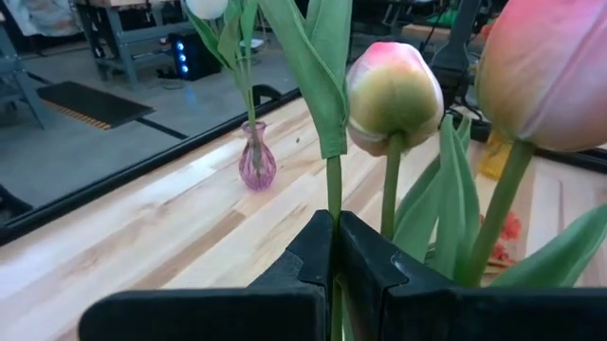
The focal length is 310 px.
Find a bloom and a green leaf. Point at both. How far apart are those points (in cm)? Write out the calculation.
Bloom: pixel (395, 95), depth ≈ 10.4 cm
Green leaf: pixel (321, 88), depth ≈ 10.7 cm
Gap in the image plane ≈ 2.5 cm
Depth gap = 10.7 - 10.4 = 0.3 cm
Total distance = sqrt(gap in the image plane^2 + depth gap^2) = sqrt(2.5^2 + 0.3^2) = 2.5 cm
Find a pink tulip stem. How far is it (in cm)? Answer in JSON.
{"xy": [396, 138], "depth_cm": 11.0}
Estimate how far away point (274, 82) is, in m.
3.49
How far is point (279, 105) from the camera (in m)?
0.81
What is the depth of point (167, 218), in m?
0.46
